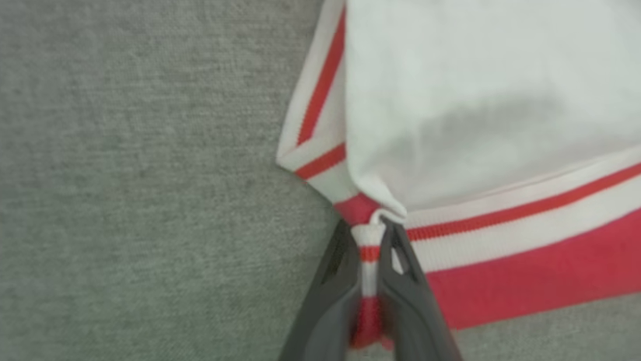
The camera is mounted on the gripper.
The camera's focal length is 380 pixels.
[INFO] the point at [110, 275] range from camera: 93 mm
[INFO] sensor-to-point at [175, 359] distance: 97 mm
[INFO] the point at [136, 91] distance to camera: 89 mm
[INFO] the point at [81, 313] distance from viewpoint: 93 mm
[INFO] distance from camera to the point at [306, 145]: 92 mm
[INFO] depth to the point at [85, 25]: 88 mm
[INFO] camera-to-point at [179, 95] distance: 90 mm
